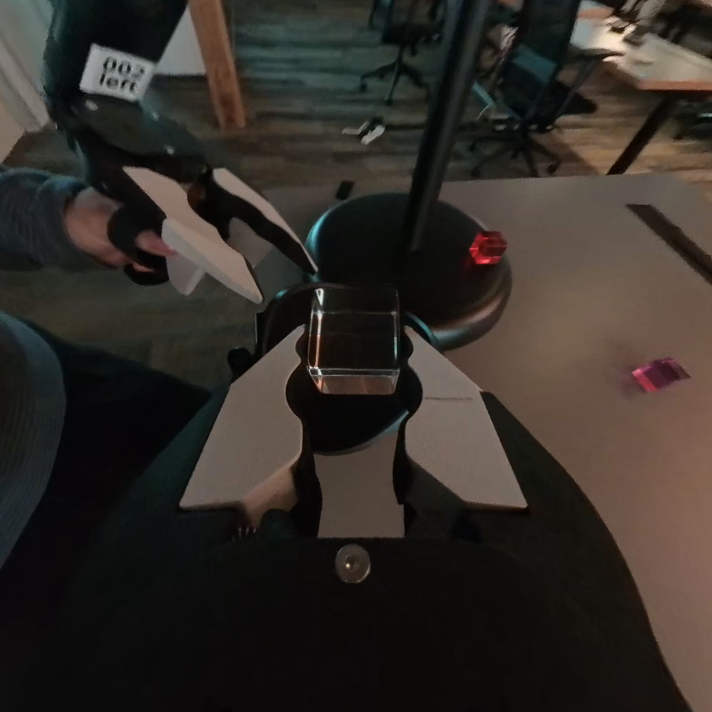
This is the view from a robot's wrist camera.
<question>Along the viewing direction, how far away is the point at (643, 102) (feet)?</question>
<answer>10.6 feet</answer>
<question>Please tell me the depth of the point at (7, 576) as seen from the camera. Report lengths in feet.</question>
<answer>0.6 feet</answer>
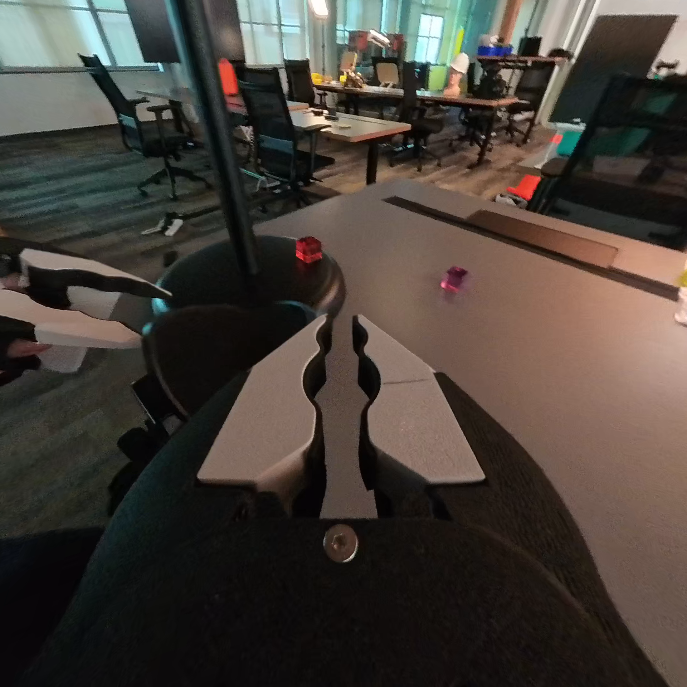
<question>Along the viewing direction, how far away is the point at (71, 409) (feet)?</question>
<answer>3.9 feet</answer>
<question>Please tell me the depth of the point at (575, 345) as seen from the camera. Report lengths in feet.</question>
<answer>1.1 feet</answer>
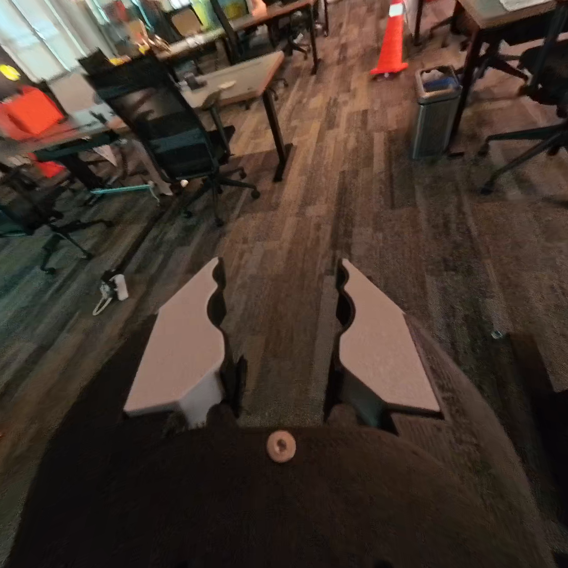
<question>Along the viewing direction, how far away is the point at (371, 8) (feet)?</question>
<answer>14.7 feet</answer>
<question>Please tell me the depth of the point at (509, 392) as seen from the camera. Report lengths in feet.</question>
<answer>2.8 feet</answer>
